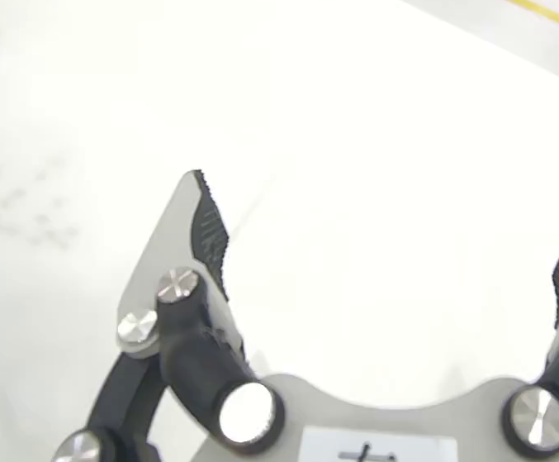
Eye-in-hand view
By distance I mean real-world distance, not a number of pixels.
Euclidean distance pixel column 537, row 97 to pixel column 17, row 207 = 0.45 m
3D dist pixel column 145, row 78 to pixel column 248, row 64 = 0.09 m
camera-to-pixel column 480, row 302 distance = 0.26 m
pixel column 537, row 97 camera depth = 0.34 m
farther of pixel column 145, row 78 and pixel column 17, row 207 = Pixel column 145, row 78
